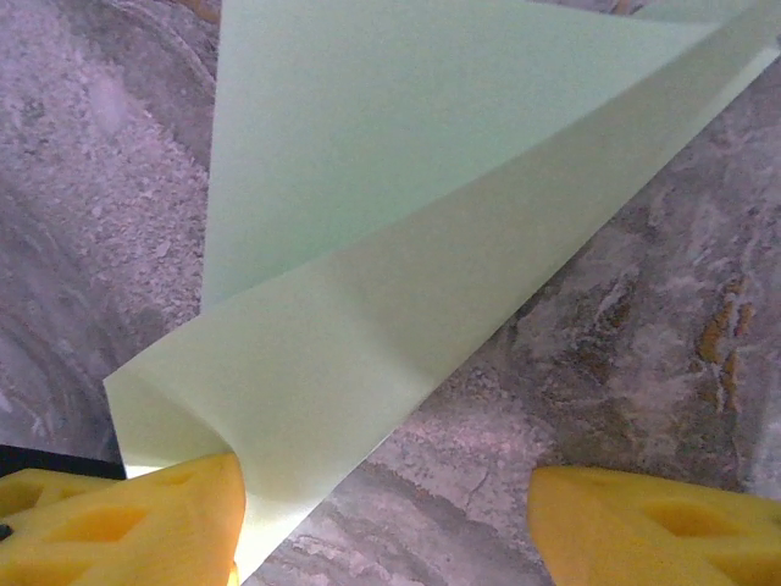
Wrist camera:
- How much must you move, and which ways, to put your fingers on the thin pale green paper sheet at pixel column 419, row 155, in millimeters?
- Right by 3 mm / up by 59 mm / forward by 12 mm
